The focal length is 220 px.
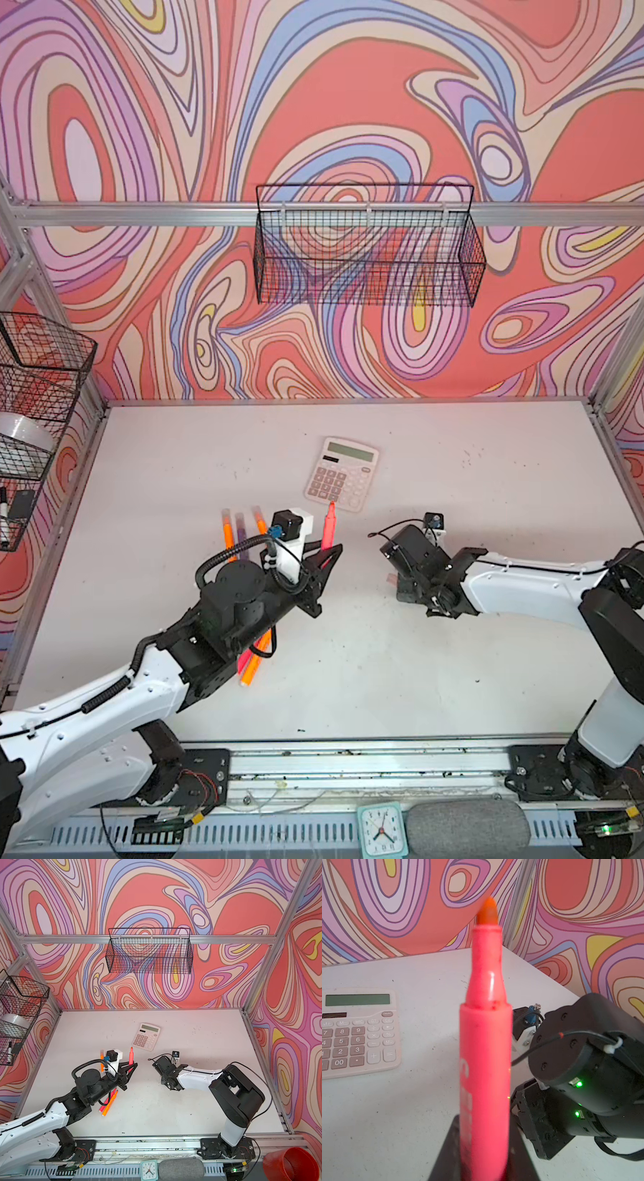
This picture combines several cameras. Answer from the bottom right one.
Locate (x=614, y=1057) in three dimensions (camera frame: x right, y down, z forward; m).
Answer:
(0.084, 0.022, 0.142)

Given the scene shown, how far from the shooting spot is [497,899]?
0.739 m

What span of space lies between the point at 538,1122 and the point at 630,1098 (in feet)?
0.331

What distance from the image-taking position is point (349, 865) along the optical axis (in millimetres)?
429

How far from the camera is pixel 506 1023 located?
57 mm

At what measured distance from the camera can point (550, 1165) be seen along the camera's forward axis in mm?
298

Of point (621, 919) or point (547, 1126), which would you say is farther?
point (621, 919)

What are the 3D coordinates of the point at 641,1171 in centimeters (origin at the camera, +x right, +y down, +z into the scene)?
(22.2, 19.8, 32.3)

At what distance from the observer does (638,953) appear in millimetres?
576

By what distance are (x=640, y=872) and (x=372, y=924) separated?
673 millimetres

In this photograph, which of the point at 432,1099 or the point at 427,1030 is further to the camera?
the point at 427,1030

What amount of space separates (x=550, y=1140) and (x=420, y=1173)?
0.487ft

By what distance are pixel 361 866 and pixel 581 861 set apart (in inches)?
22.95

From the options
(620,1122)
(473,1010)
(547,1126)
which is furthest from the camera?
(547,1126)

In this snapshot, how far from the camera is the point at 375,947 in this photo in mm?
555

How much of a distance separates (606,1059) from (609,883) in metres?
0.632

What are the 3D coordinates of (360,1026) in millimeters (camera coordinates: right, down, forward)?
(-196, 8, 349)

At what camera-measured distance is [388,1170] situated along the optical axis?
250 mm

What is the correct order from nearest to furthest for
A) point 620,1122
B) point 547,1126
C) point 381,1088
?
point 620,1122, point 547,1126, point 381,1088

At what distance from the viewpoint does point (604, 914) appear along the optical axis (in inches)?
23.86

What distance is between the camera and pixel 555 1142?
23.3cm

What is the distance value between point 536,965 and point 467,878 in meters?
0.374

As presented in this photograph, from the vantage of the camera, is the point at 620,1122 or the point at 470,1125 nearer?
the point at 470,1125
